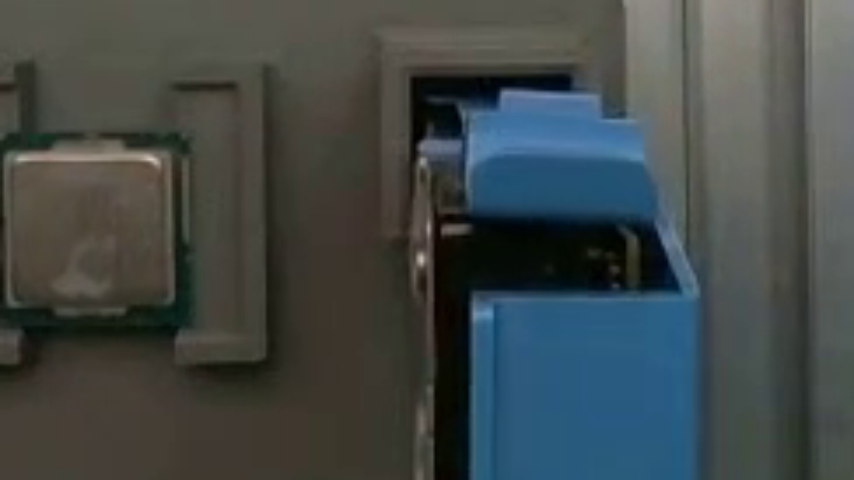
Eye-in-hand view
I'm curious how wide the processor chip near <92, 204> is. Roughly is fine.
~3 cm.
